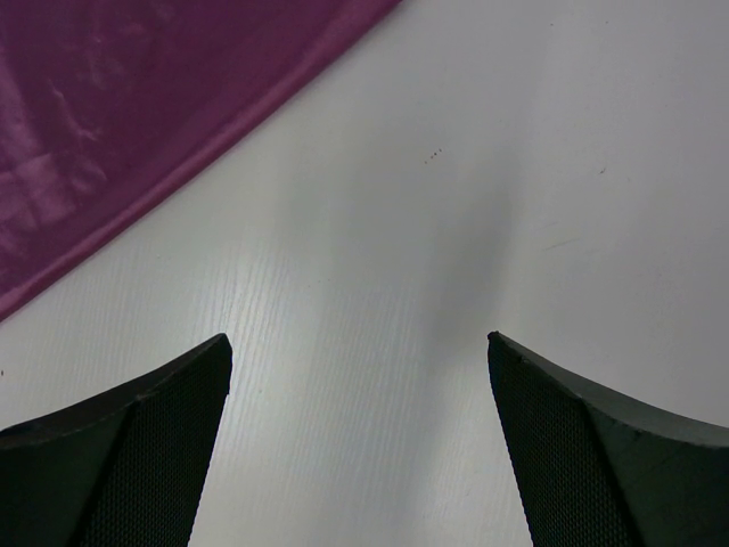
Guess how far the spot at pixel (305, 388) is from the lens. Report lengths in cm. 29.5 cm.
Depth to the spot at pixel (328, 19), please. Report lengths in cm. 28.2 cm.
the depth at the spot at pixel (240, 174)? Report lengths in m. 0.301 m.
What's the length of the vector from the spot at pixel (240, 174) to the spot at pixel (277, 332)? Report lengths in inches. 4.3 in.
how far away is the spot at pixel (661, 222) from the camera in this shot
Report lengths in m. 0.272 m.
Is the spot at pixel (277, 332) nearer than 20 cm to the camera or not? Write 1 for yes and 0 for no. 0
